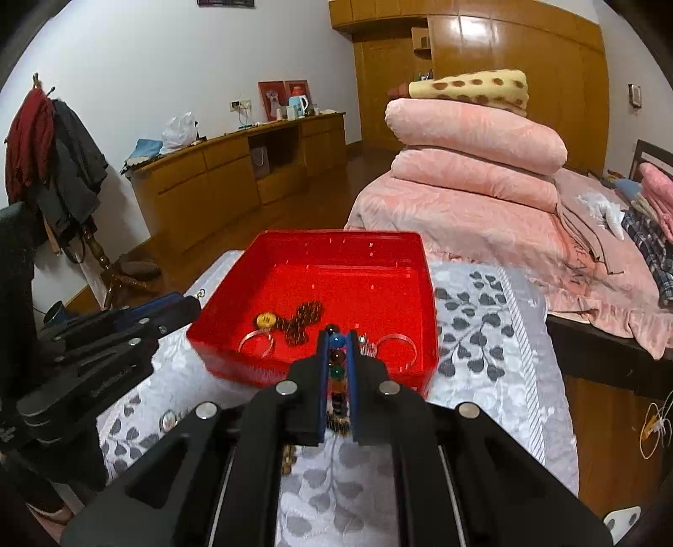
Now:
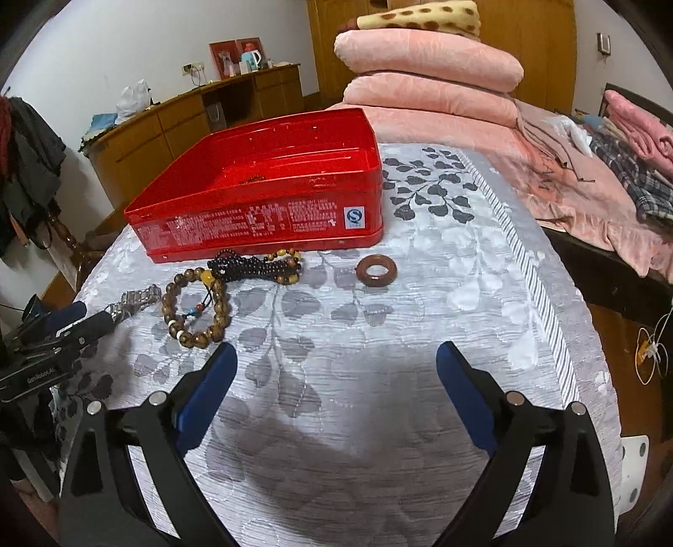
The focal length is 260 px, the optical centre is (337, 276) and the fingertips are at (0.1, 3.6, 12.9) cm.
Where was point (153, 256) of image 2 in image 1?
[210, 371]
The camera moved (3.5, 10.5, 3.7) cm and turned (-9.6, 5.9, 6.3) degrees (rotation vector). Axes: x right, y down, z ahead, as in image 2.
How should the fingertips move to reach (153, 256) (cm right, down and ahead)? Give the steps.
Match in image 1: (210, 371)
Lens distortion: too large to triangulate
Estimated depth: about 22.2 cm
Right of the camera: about -19.4 cm
Down from the camera: about -2.1 cm
Offset = (right, down, depth) - fingertips = (-19.4, -2.1, 22.2) - (0.1, 3.6, 12.9) = (-19.5, -5.7, 9.3) cm
Between the fingers? no
